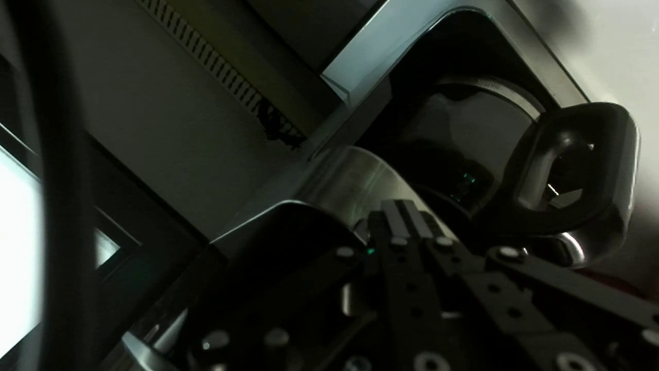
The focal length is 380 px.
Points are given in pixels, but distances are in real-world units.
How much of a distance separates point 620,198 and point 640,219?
0.767 ft

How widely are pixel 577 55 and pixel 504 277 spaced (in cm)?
29.2

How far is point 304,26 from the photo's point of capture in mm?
586

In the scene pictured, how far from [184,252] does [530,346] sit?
1.638ft

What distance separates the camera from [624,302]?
0.330 feet

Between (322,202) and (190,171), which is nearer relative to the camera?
(322,202)

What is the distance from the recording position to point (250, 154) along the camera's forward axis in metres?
0.612

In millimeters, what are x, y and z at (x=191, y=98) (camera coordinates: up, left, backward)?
(138, 216, -587)

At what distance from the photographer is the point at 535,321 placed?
3.39 inches

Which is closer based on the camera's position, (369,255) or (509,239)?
(369,255)

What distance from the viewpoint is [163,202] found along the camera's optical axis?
20.38 inches

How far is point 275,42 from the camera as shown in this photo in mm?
586

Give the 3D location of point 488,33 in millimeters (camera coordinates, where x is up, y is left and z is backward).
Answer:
(121, -124, -297)

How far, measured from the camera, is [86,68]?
526mm

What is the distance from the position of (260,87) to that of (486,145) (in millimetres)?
393

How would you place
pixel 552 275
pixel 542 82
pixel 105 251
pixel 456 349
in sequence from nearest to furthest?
pixel 456 349
pixel 552 275
pixel 542 82
pixel 105 251

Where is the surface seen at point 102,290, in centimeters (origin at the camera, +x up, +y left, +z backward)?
(-12.8, 28.1, -46.5)

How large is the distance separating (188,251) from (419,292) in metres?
0.475

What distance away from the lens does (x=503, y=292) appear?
3.82 inches

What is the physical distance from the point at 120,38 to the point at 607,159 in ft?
2.021

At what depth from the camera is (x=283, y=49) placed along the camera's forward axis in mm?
587

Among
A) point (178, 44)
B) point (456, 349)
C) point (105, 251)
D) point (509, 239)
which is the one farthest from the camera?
point (178, 44)

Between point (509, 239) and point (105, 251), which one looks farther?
point (105, 251)
